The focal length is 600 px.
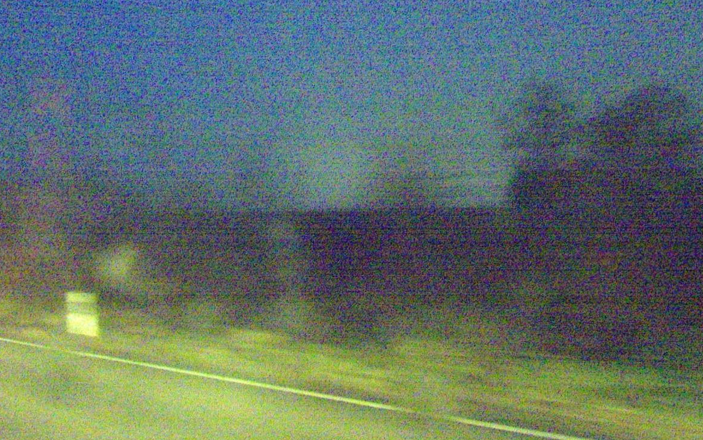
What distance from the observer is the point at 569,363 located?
26.5 feet

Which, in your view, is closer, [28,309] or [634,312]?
[634,312]

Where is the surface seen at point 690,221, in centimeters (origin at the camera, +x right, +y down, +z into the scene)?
(467, 2, 853)

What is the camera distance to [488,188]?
9921mm

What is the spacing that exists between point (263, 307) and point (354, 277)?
259cm

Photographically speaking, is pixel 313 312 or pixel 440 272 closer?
pixel 440 272

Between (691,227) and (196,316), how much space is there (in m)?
10.7

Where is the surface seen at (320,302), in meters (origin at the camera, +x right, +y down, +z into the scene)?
(-0.66, 1.71, 12.64)

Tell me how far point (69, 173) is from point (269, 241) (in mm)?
10645

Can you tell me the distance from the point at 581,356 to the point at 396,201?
14.7 feet

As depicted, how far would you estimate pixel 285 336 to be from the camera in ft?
38.6

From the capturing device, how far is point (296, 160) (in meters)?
14.7

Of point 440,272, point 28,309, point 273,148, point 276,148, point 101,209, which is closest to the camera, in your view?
point 440,272

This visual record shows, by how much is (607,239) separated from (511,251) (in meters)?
1.65

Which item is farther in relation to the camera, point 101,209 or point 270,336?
point 101,209

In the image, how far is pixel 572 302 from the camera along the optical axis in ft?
31.5

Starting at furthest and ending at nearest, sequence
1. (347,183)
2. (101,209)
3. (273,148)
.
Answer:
(101,209), (273,148), (347,183)

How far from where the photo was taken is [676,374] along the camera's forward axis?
24.0ft

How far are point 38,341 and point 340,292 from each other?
262 inches

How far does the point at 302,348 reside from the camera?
35.0ft

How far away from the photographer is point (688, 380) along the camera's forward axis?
6977 mm

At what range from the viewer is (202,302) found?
1517 centimetres

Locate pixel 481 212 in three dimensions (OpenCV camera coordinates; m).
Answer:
(2.16, -0.12, 10.18)
